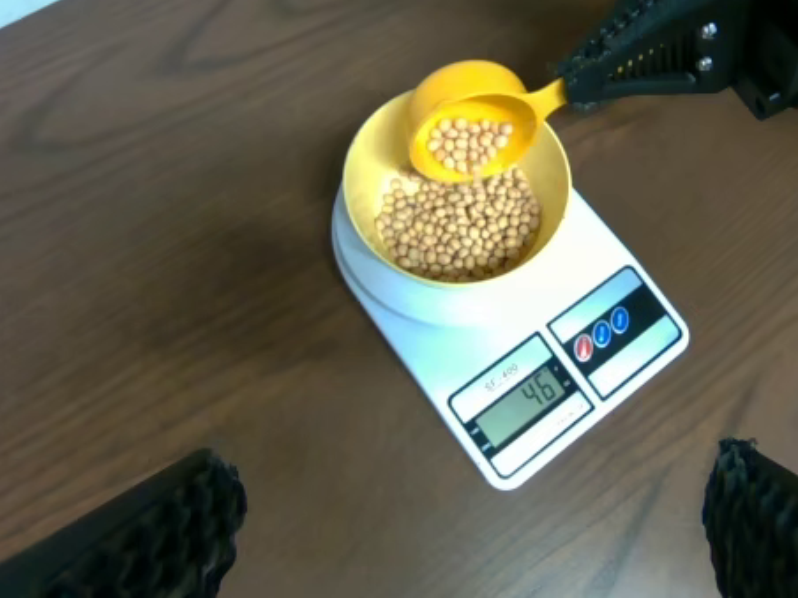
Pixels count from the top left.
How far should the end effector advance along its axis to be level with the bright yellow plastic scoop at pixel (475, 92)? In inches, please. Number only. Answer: 8.4
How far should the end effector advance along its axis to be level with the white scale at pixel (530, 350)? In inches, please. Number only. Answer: 8.4
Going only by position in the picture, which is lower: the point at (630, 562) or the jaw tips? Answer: the point at (630, 562)
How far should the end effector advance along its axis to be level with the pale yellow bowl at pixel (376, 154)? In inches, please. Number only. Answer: 9.7
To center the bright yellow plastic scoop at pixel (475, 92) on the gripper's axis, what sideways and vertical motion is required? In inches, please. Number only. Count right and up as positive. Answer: -0.1, +1.3
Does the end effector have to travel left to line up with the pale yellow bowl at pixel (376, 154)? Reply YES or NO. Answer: YES
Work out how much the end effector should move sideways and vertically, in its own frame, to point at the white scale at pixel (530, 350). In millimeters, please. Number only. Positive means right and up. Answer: +30, -112
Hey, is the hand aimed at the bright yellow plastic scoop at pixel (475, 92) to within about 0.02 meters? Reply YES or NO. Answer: NO
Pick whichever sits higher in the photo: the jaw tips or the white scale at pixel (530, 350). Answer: the white scale at pixel (530, 350)
